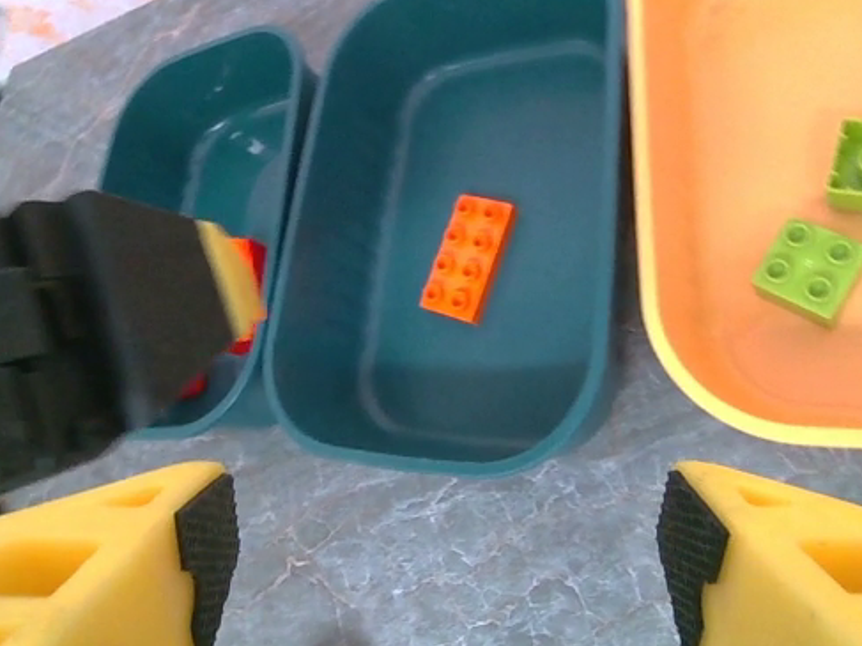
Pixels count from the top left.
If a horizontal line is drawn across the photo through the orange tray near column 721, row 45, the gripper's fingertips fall below it.
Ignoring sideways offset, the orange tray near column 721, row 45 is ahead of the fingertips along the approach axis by 270 millimeters.
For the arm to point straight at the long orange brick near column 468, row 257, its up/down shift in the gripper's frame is 94 millimeters down.
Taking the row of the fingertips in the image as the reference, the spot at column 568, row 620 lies below it.
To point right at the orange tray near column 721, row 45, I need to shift 133 millimeters right and 9 millimeters up.
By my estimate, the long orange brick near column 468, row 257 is 354 millimeters from the camera.
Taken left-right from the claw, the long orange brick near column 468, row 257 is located 12 millimeters right.
